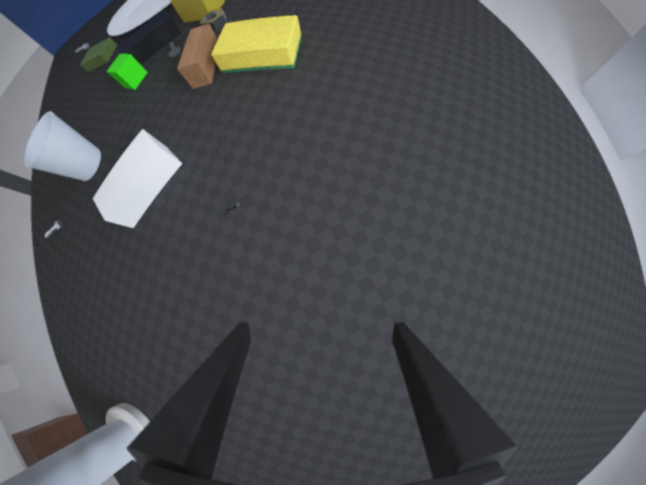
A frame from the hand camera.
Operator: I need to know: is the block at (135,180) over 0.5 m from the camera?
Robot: no
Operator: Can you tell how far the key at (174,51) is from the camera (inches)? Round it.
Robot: roughly 13 in
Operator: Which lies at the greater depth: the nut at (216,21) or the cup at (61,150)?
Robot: the nut
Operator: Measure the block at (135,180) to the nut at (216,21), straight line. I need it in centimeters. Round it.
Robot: roughly 28 cm
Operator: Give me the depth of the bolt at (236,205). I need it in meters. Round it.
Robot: roughly 0.28 m
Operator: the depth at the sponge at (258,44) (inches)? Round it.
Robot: roughly 10 in
